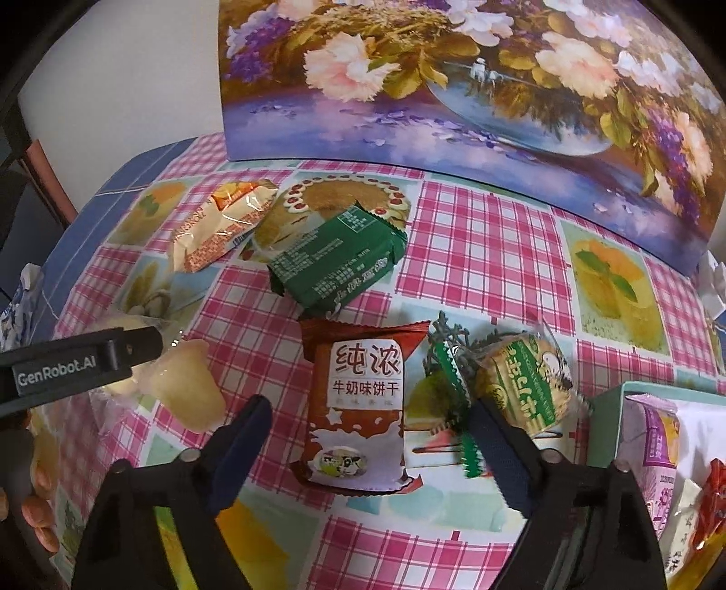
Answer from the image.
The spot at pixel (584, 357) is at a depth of 13.6 cm.
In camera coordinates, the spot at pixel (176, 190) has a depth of 25.3 cm.
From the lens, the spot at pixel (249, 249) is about 18.9 cm away.
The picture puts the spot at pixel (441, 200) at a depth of 20.2 cm.
